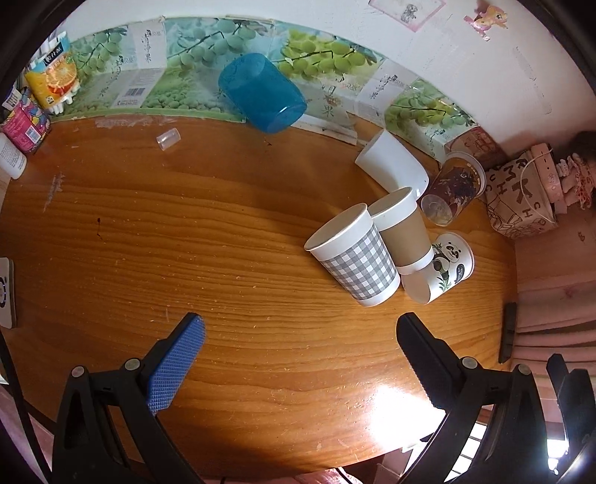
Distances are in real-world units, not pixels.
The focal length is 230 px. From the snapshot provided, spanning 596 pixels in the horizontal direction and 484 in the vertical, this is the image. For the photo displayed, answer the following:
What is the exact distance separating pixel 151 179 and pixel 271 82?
0.167m

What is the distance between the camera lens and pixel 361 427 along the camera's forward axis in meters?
0.218

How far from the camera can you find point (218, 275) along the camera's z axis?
20.6 centimetres

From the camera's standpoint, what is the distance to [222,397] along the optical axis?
184mm

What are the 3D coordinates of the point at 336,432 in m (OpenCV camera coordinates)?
(0.046, 0.222, 0.208)

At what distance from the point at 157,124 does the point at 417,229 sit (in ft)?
1.057

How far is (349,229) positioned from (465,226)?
1.021ft

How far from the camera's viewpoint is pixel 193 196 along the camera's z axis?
0.692 ft

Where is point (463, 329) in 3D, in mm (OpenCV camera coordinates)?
(281, 137, 298)

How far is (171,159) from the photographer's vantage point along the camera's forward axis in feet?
0.686

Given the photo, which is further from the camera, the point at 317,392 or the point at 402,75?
the point at 402,75

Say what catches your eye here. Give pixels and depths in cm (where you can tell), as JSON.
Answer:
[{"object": "dark printed plastic cup", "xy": [453, 190], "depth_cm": 25.4}, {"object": "blue cup", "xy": [261, 93], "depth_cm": 20.3}, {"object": "brown cup", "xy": [402, 227], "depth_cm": 21.1}, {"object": "white cup", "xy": [393, 164], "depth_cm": 23.8}, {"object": "small clear cap", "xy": [168, 139]}, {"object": "panda cup", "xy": [443, 266], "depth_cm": 22.3}]

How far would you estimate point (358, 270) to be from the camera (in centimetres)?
19.2

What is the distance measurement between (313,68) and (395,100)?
13.9 centimetres

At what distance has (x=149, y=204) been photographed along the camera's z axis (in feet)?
0.640

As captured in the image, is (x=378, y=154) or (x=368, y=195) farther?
(x=368, y=195)

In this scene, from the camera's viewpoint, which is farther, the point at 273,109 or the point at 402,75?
the point at 402,75

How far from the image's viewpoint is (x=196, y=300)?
196 millimetres
